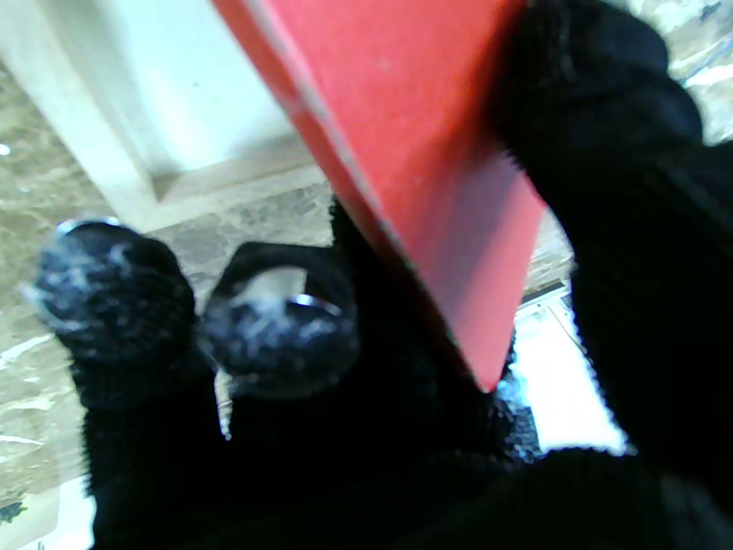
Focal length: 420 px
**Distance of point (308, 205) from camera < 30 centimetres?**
Yes.

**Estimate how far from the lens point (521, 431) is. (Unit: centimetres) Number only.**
9.6

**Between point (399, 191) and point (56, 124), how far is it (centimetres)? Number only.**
7.9

